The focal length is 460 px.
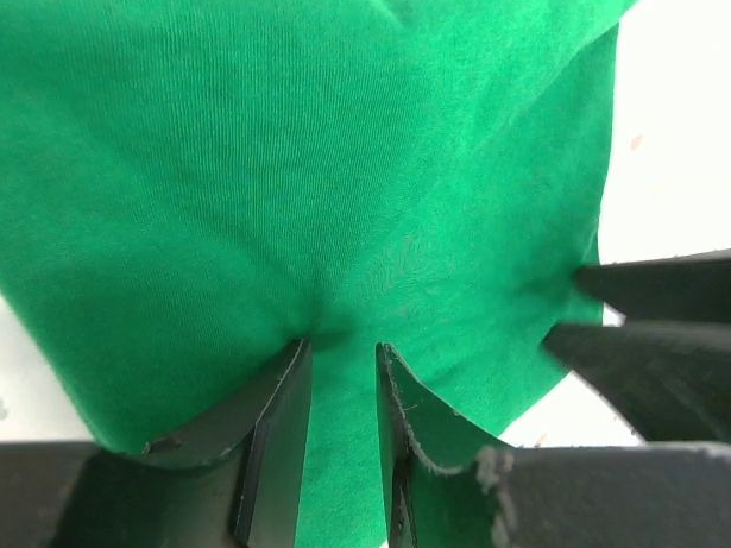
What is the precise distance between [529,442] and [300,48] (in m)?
0.300

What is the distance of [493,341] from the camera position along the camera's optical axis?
204mm

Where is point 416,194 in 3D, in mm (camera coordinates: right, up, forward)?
(15, 24, 139)

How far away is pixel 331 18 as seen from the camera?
99 millimetres

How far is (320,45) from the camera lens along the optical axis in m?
0.101

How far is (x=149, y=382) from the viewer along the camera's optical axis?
108mm

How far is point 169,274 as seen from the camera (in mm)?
102

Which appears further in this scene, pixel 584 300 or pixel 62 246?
pixel 584 300

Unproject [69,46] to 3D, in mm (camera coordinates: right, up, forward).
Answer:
(-51, 39, 80)

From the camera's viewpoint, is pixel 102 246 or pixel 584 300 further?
pixel 584 300

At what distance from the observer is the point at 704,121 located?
1.133 feet

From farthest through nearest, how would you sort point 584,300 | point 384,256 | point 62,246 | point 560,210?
point 584,300, point 560,210, point 384,256, point 62,246

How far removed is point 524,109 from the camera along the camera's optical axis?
171 mm

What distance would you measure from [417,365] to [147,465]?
0.141 m

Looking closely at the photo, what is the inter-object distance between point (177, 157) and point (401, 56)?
5.7cm

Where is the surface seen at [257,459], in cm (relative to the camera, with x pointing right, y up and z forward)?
(-1.7, -2.9, 7.2)

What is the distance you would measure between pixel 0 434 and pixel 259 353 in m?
0.064

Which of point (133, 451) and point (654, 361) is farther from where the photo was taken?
point (654, 361)

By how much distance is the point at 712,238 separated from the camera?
0.454 m

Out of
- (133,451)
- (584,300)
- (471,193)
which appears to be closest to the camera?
(133,451)

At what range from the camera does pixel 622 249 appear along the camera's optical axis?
317 millimetres

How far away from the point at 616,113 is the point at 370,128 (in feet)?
0.673

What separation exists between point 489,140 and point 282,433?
0.122m
